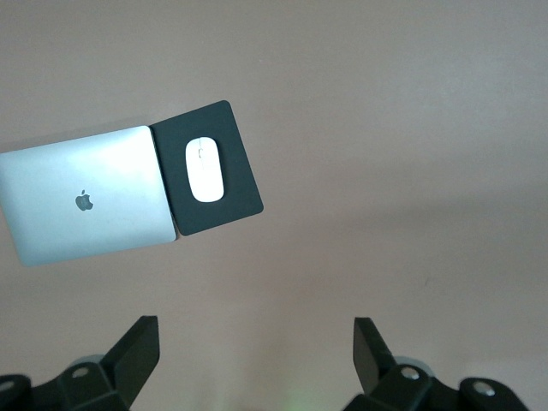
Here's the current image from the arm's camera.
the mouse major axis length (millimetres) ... 110
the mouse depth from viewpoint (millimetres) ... 575
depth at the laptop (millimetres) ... 592
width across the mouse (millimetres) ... 57
